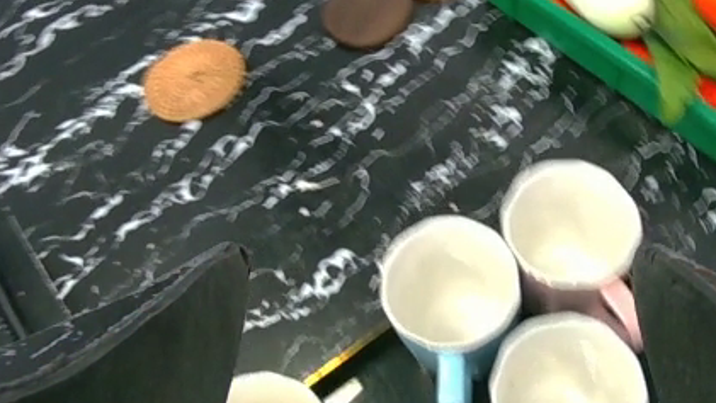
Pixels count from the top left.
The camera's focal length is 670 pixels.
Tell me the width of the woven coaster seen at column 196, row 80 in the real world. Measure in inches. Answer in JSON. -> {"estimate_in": 3.9}
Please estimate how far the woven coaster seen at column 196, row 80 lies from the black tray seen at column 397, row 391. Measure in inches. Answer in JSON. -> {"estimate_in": 14.2}
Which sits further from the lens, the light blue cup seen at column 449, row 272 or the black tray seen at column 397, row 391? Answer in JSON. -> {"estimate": "black tray"}
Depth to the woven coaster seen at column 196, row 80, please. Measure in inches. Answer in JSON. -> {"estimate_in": 25.2}
